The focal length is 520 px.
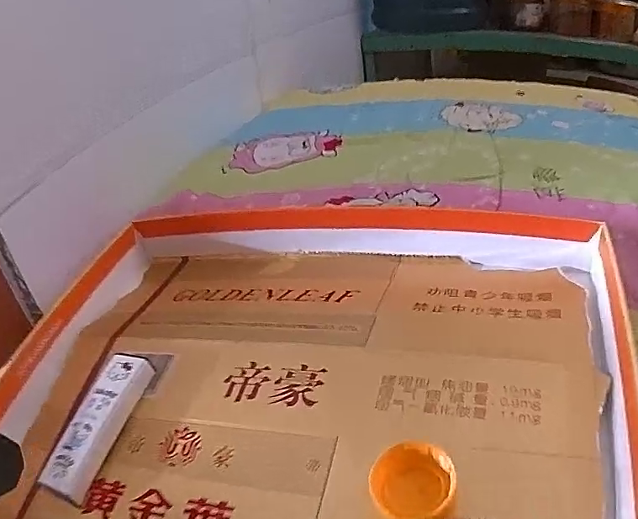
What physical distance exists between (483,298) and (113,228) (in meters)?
0.348

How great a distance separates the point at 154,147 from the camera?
509 millimetres

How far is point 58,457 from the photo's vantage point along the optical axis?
20.7cm

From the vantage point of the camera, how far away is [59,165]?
1.291ft

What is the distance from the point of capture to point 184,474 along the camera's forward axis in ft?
0.647

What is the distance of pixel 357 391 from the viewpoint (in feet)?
0.697

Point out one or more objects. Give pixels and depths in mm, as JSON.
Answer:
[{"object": "tray", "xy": [619, 362], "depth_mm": 179}, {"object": "orange bottle cap", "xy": [413, 483], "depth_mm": 167}]

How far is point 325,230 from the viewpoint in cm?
30.8

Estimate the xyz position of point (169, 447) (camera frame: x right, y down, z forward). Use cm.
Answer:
(-6.9, 7.7, 21.1)

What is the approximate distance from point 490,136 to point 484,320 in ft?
0.926

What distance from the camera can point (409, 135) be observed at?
49.0 centimetres

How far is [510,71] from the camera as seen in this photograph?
172.5 centimetres

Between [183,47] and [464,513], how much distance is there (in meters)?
0.548

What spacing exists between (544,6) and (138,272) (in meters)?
1.069

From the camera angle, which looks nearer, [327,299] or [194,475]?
[194,475]

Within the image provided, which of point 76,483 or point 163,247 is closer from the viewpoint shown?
point 76,483

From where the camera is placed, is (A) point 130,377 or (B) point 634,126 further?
(B) point 634,126

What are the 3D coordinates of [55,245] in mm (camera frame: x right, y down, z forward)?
(-220, -27, 394)
